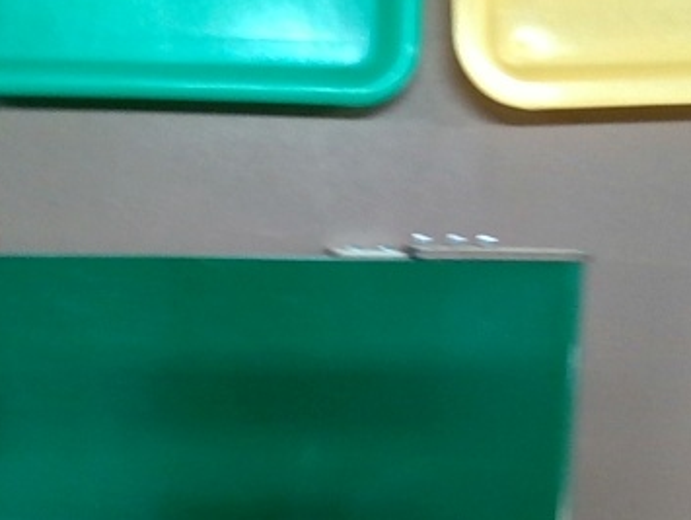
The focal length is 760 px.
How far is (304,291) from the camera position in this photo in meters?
0.329

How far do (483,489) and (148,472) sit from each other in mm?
152

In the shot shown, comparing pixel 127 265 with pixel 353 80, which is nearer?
pixel 127 265

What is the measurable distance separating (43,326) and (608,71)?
0.294 meters

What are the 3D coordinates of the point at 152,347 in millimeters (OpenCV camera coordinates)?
(-85, 39, 328)

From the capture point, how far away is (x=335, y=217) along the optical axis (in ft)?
1.301

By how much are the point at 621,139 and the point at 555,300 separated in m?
0.113

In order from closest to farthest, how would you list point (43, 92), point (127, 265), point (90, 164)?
1. point (127, 265)
2. point (43, 92)
3. point (90, 164)

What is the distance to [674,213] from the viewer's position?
399mm

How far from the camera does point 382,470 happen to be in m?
0.333

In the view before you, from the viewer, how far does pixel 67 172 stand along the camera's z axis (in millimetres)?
393

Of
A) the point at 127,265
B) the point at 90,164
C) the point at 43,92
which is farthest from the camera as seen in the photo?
the point at 90,164

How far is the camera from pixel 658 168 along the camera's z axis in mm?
398

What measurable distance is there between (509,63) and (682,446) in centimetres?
22.5

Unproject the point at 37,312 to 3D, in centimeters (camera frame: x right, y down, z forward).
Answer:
(-13.4, 2.3, 32.5)

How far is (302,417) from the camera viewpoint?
0.331 metres

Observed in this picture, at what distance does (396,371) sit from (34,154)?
21.9 centimetres

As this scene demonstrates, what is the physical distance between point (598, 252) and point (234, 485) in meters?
0.222

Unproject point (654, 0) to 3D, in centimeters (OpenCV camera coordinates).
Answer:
(15.5, -12.9, 39.3)

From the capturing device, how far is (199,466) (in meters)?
0.330

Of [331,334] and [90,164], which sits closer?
[331,334]

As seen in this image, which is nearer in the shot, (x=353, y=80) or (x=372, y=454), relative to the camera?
(x=372, y=454)

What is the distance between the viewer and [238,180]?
0.395 m
